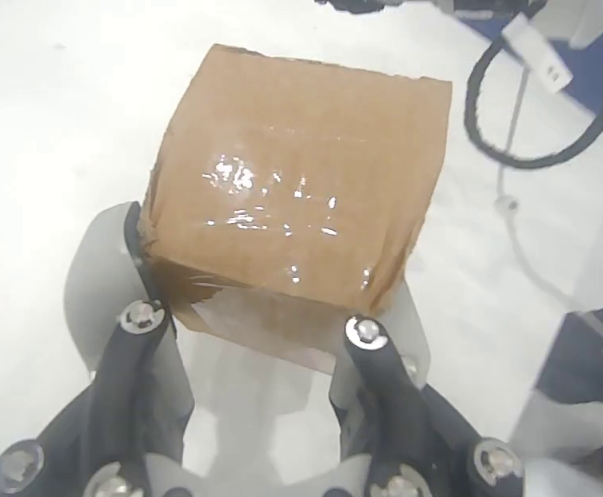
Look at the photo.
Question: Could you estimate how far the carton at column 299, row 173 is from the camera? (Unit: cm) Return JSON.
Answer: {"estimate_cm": 11}

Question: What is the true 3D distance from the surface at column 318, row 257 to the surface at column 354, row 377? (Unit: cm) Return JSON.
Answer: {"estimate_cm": 3}

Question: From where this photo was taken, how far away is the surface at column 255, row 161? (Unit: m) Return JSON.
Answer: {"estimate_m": 0.11}

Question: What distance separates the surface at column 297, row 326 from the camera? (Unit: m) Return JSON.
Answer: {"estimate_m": 0.11}

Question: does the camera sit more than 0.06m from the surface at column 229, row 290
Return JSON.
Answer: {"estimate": true}

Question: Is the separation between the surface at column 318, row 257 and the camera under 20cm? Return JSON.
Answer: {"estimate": true}

